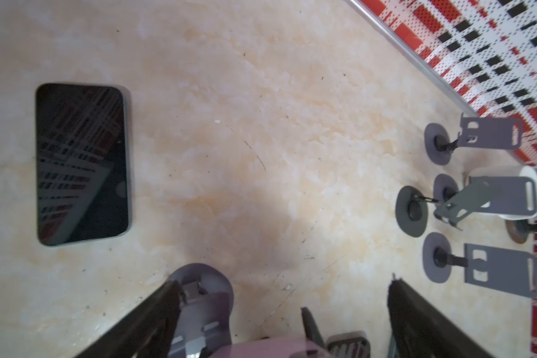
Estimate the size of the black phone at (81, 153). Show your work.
Actual size ≈ 14.6 cm
Opposite edges: (80, 85), (84, 241)
Size in the image = √((84 − 80)² + (241 − 85)²) = 156 px
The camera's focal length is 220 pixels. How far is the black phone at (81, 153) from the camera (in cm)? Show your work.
Depth = focal length × actual size ÷ size in the image = 220 × 14.6 ÷ 156 = 20.6 cm
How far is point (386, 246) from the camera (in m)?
0.364
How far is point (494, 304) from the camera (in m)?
0.452
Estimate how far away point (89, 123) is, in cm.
22.2
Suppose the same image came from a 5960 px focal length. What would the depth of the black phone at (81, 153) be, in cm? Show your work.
Depth = focal length × actual size ÷ size in the image = 5960 × 14.6 ÷ 156 = 557.8 cm
